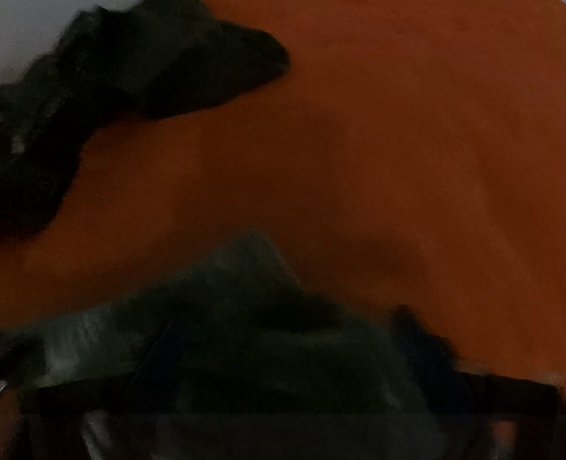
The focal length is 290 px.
What's the extra depth of the point at <233, 180> beyond the point at <419, 247>?
Options: 0.016 meters | 0.029 meters
0.029 meters
What's the range from the camera to the point at <108, 277>?
Options: 0.153 meters | 0.093 meters | 0.057 meters
0.153 meters
Under 0.1 meters from the camera, the point at <138, 206>?
Options: Yes | No
No
How far into the scene is the point at <201, 239>, counting from the camera?
Options: 0.152 meters | 0.328 meters | 0.705 meters | 0.071 meters
0.152 meters
